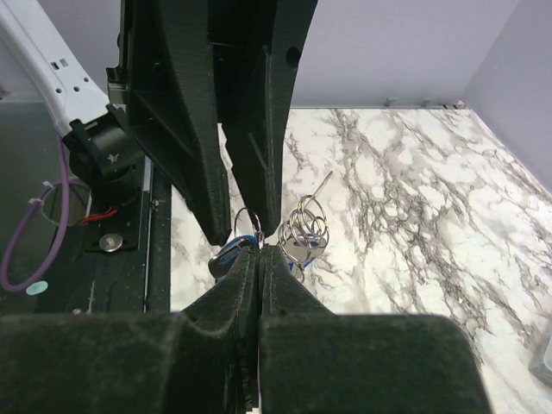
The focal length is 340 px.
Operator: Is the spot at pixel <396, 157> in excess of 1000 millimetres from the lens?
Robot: No.
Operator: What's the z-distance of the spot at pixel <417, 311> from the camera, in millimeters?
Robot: 459
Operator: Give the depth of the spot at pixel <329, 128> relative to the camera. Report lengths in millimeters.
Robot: 697
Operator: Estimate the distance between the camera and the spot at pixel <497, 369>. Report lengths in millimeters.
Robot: 422
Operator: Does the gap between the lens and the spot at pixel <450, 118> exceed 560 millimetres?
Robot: Yes.
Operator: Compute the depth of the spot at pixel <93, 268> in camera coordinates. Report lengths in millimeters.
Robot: 440
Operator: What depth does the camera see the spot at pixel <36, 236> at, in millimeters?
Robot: 458
